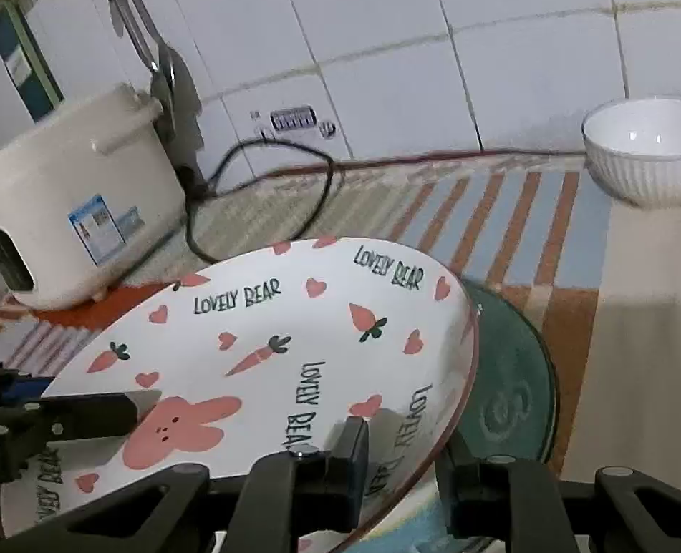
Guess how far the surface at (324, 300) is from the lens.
Maybe 23.1 cm.

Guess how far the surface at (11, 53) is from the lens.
Maybe 70.8 cm.

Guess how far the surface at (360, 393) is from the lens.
Maybe 18.3 cm.

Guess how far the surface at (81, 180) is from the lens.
Maybe 52.2 cm.

